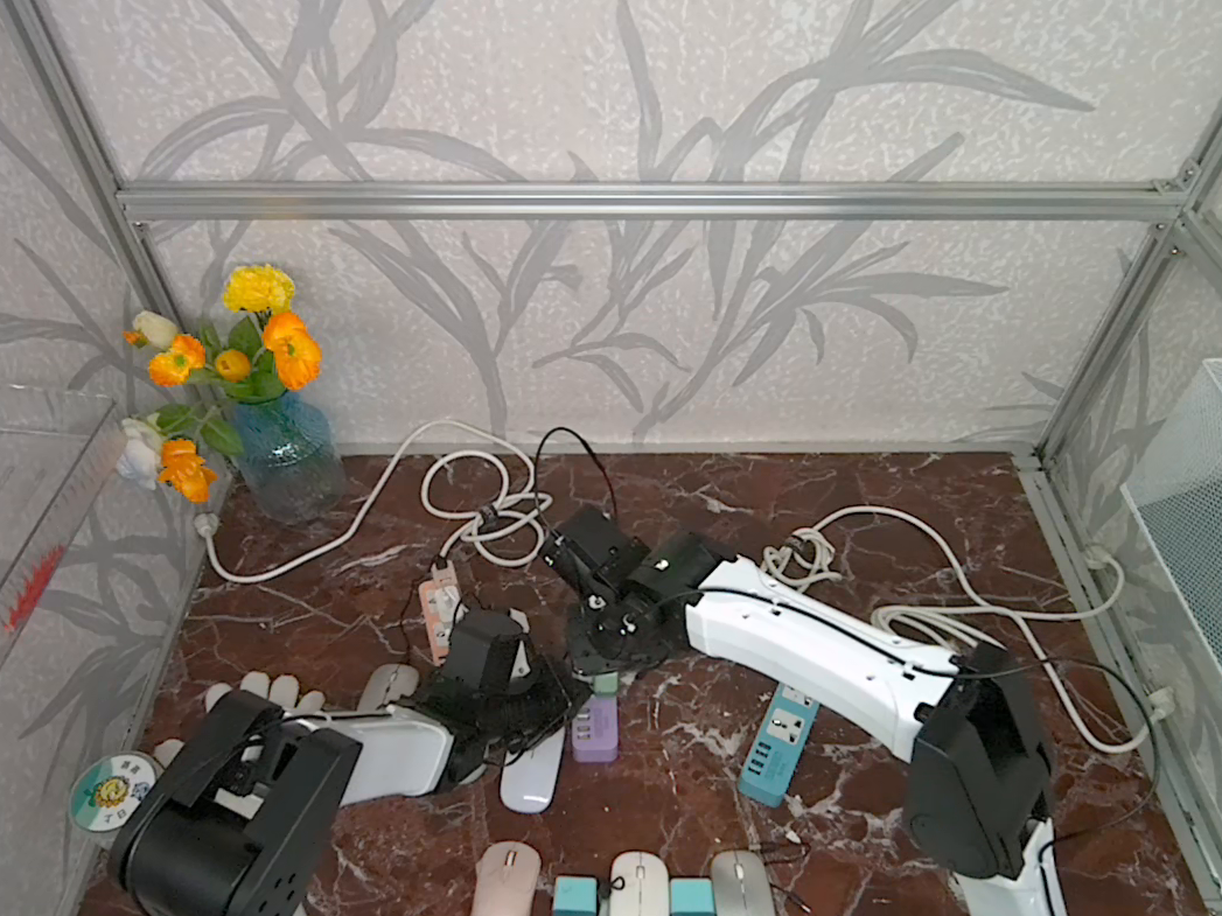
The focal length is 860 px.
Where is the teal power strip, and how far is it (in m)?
(768, 775), 0.895 m
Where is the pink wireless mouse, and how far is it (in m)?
(507, 874), 0.828 m
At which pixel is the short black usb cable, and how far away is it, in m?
(774, 847), 0.874 m
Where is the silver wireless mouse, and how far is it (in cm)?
(744, 890), 82.7 cm
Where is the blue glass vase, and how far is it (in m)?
(293, 472), 1.085 m
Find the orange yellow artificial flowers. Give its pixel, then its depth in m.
(264, 349), 0.807 m
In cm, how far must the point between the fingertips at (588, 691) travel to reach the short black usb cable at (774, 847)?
25.0
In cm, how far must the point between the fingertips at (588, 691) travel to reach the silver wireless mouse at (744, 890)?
25.7
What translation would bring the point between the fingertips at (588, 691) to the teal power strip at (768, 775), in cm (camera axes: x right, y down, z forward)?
18.8, 7.8, -5.2
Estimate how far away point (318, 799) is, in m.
0.484
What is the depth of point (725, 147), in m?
0.944
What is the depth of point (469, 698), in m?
0.755
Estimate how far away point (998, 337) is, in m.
1.140
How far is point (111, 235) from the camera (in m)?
0.965
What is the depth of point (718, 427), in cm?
125.7
